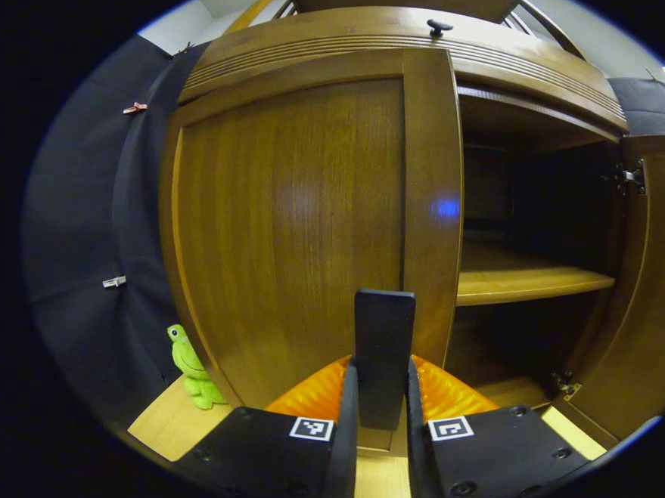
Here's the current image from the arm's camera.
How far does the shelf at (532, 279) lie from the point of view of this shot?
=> I'd estimate 196 mm.
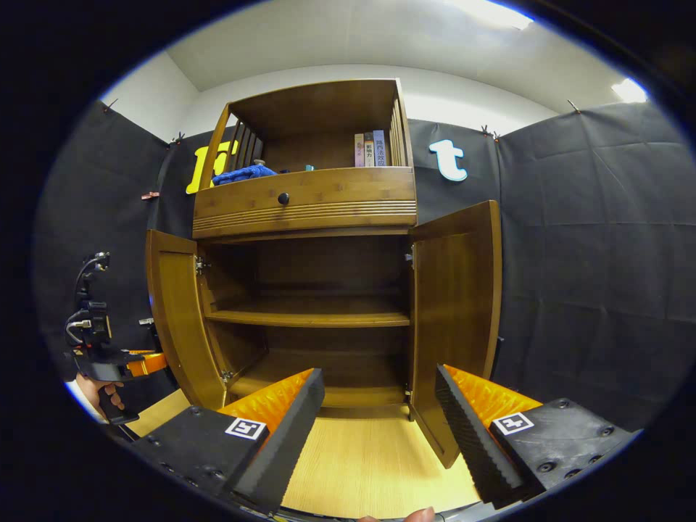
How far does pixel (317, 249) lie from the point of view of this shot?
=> I'd estimate 893 mm.
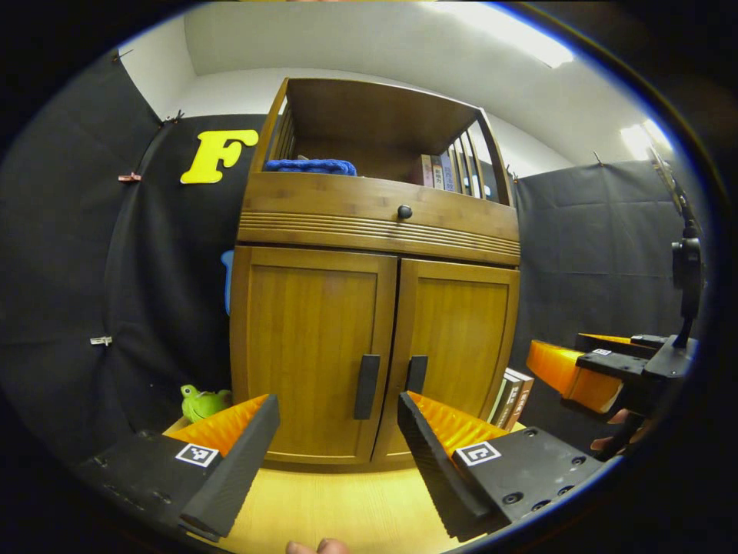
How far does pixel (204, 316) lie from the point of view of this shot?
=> I'd estimate 732 mm.
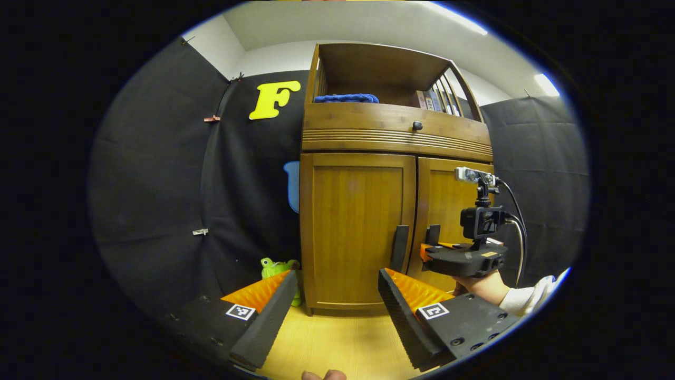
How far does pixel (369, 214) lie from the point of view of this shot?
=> I'd estimate 396 mm.
